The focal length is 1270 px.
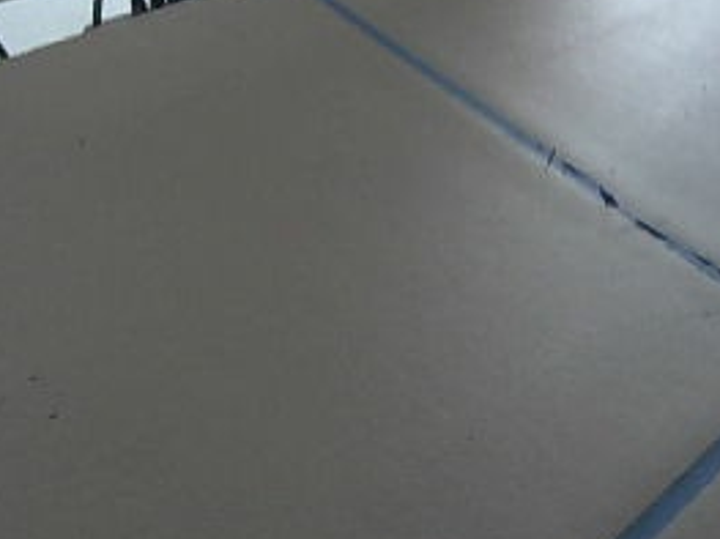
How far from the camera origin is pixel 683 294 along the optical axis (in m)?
0.644

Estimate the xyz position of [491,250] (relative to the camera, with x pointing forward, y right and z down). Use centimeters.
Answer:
(64.0, 6.6, -1.0)

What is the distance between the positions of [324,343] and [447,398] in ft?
0.193

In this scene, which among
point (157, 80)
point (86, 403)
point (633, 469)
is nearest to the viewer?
point (86, 403)

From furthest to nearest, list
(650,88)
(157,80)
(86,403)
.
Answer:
(650,88) → (157,80) → (86,403)

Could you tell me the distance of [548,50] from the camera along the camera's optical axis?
80.3cm

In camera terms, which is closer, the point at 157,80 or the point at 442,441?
the point at 442,441

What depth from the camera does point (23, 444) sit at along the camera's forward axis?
1.623 feet

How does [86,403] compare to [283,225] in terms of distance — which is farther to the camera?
[283,225]

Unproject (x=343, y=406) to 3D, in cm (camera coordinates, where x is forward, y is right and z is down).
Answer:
(54.2, -0.7, 5.7)

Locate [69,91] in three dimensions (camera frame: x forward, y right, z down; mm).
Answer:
(666, -153, -94)

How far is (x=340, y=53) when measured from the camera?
2.464 feet

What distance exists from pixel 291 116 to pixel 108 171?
0.378 ft

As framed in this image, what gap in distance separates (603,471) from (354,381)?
0.365 ft

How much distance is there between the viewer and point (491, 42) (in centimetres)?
79.6

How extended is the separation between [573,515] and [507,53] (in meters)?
0.357

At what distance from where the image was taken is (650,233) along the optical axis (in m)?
0.678

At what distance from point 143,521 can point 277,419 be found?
0.243ft

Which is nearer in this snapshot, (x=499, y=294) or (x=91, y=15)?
(x=499, y=294)

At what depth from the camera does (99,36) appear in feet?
2.335

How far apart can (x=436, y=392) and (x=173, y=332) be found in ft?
0.381

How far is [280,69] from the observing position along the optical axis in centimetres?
72.3

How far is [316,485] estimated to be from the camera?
1.668 feet
